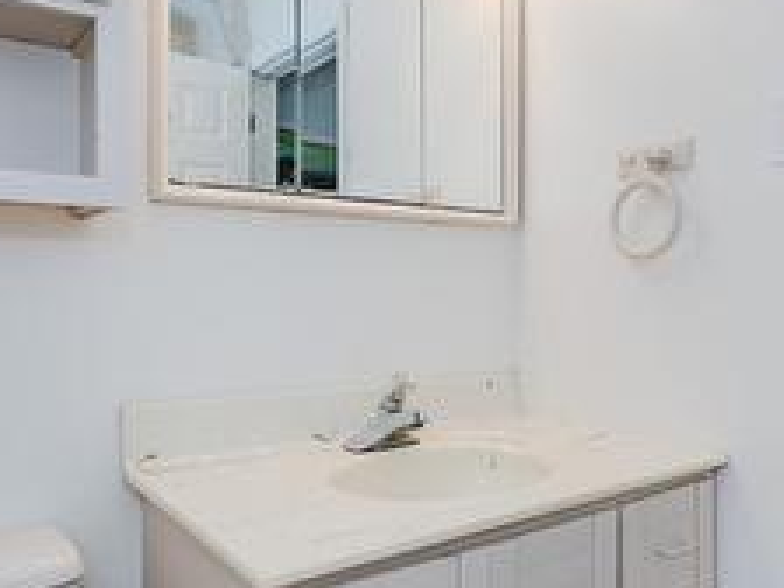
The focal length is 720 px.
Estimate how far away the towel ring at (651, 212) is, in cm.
154.1
